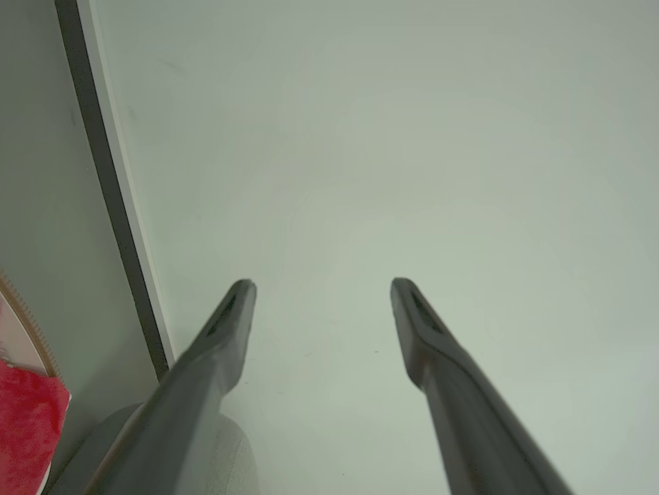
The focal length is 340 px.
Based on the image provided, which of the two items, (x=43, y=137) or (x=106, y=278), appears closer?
(x=43, y=137)

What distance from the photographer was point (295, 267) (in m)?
0.724

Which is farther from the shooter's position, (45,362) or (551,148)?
(551,148)

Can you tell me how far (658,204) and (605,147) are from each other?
0.171 meters

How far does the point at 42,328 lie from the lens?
52.4cm

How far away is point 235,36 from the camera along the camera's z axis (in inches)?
21.63

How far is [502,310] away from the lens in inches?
29.39

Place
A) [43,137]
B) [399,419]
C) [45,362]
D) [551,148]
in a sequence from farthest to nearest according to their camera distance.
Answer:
[399,419] > [551,148] > [43,137] > [45,362]

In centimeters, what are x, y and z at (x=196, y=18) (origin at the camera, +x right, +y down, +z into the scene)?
(-21.5, -37.3, 53.9)

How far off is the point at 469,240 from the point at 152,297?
71.3 cm

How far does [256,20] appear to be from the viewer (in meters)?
0.539

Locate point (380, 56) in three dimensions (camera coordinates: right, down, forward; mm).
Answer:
(83, -311, 556)

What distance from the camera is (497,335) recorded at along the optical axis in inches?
30.51

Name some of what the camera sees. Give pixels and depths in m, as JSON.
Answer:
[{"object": "basket", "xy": [22, 322], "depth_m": 0.349}]

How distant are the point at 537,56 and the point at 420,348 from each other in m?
0.653

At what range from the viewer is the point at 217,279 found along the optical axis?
29.31 inches

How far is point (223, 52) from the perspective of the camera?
560mm

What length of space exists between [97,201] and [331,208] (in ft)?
1.536
